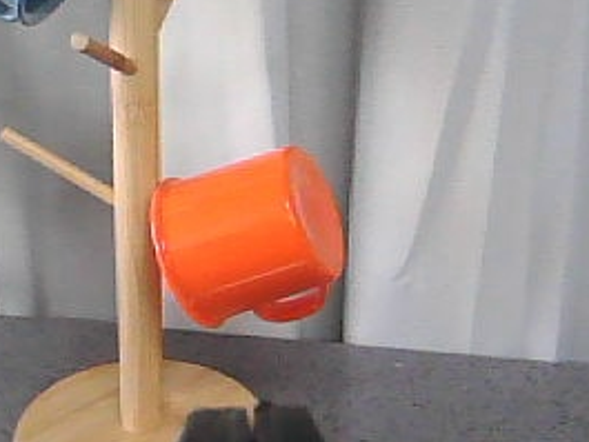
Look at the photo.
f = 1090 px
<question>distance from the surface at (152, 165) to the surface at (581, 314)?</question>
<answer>Around 29.4 cm</answer>
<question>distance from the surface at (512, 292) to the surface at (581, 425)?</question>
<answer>Around 9.0 cm</answer>
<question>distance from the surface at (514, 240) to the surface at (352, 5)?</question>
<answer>Around 16.4 cm</answer>
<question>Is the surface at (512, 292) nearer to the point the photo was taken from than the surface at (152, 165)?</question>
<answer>No</answer>
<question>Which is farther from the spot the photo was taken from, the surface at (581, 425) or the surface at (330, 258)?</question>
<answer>The surface at (581, 425)</answer>
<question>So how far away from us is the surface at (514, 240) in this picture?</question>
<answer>Around 63.7 cm</answer>
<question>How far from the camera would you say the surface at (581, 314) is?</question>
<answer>Around 66.6 cm</answer>
